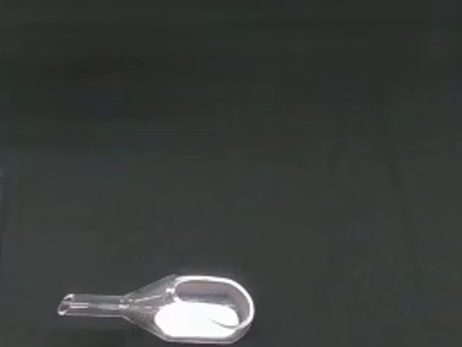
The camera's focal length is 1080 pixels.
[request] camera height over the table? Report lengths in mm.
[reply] 495mm
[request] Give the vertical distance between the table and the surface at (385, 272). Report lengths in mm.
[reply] 0mm
